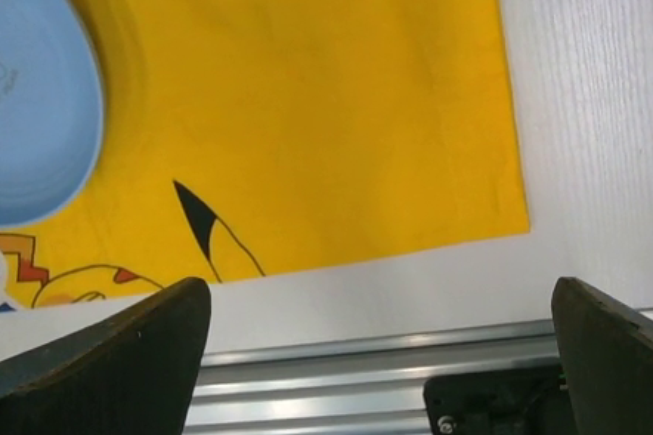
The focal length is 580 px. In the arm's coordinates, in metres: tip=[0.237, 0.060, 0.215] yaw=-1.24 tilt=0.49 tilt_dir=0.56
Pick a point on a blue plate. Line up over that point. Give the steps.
Blue plate: at (11, 79)
Spot straight below the gripper: (424, 105)
Error right in the picture ≈ -0.255 m
Error up in the picture ≈ 0.007 m
Picture right, in the arm's axes = (cos(yaw), sin(yaw)) = (cos(-1.24), sin(-1.24)) = (0.325, -0.946)
Picture up, in the arm's axes = (-sin(yaw), cos(yaw)) = (0.946, 0.325)
Move = error right × picture right + error up × picture up = -0.255 × (0.325, -0.946) + 0.007 × (0.946, 0.325) = (-0.076, 0.244) m
New position = tip + move = (0.237, 0.060) + (-0.076, 0.244) = (0.161, 0.304) m
Distance to move = √((-0.076)² + 0.244²) = 0.256 m
Already lined up (within 0.02 m)? 0.256 ≥ 0.02, so no
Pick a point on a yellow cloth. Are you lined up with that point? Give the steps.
Yellow cloth: at (285, 5)
Spot straight below the gripper: (424, 105)
Error right in the picture ≈ -0.078 m
Error up in the picture ≈ 0.053 m
Picture right, in the arm's axes = (cos(yaw), sin(yaw)) = (cos(-1.24), sin(-1.24)) = (0.325, -0.946)
Picture up, in the arm's axes = (-sin(yaw), cos(yaw)) = (0.946, 0.325)
Move = error right × picture right + error up × picture up = -0.078 × (0.325, -0.946) + 0.053 × (0.946, 0.325) = (0.025, 0.091) m
New position = tip + move = (0.237, 0.060) + (0.025, 0.091) = (0.262, 0.151) m
Distance to move = √(0.025² + 0.091²) = 0.094 m
Lined up (within 0.02 m)? 0.094 ≥ 0.02, so no
